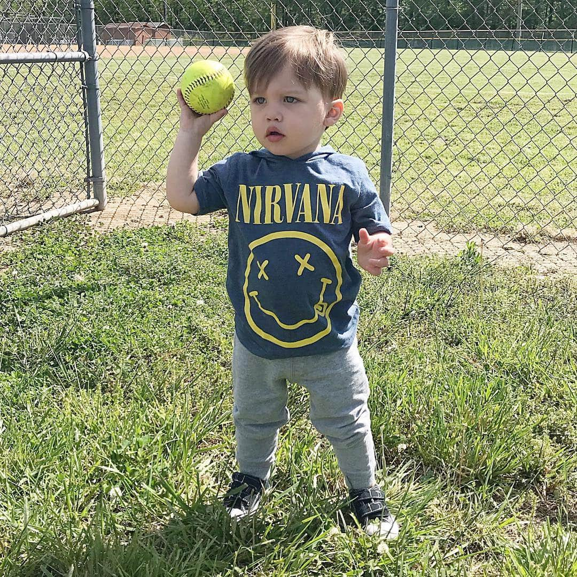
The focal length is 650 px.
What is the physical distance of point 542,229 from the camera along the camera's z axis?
206 inches

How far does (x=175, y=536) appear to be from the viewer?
207 cm

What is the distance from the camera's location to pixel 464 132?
33.1 ft

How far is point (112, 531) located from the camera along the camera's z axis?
80.6 inches

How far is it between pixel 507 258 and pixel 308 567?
10.7 ft

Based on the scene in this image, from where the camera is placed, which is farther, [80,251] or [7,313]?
[80,251]

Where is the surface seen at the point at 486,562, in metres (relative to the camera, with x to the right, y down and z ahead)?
(0.62, 0.86, 2.06)

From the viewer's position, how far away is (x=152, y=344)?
322 cm

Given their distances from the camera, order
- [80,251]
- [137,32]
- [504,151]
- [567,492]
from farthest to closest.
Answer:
[137,32]
[504,151]
[80,251]
[567,492]

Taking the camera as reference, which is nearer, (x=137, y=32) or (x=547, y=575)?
(x=547, y=575)

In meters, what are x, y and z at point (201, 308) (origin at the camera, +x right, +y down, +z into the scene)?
(-0.49, 0.11, 3.69)

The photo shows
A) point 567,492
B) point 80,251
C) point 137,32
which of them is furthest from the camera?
point 137,32

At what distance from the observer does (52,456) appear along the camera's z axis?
7.53 ft

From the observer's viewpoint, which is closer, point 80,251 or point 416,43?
point 80,251

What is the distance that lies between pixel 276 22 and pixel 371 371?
467 centimetres

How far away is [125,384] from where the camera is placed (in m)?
2.91

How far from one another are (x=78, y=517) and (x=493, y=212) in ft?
15.5

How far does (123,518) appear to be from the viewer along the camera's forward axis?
6.98ft

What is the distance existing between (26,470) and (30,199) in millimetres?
4163

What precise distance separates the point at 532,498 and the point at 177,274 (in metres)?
2.56

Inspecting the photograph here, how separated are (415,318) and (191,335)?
1.25 metres

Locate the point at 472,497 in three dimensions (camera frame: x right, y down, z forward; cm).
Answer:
(66, 75, 236)

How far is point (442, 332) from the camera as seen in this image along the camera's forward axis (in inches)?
137
